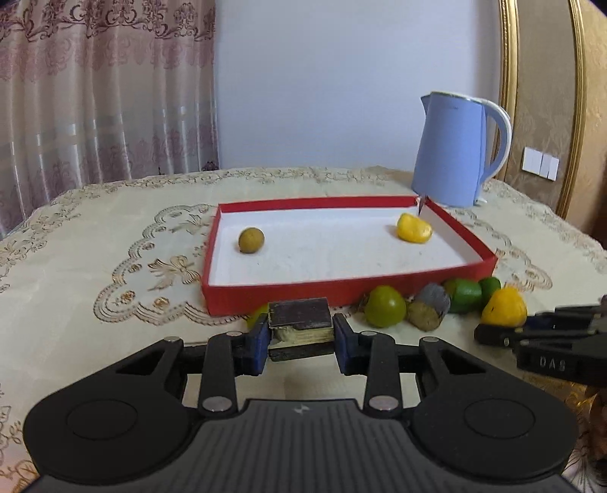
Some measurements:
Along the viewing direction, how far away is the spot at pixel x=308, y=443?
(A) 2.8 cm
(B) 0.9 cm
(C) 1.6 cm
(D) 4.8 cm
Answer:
(D)
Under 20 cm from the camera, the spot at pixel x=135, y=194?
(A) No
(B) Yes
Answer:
(A)
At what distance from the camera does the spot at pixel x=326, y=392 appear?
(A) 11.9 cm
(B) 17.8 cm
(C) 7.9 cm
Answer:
(B)
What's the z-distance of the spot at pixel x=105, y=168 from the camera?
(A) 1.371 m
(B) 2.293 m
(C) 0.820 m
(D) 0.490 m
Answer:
(C)
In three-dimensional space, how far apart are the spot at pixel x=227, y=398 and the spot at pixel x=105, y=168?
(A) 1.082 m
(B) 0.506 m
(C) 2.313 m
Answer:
(A)
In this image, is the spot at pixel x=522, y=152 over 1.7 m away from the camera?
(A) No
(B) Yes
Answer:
(A)
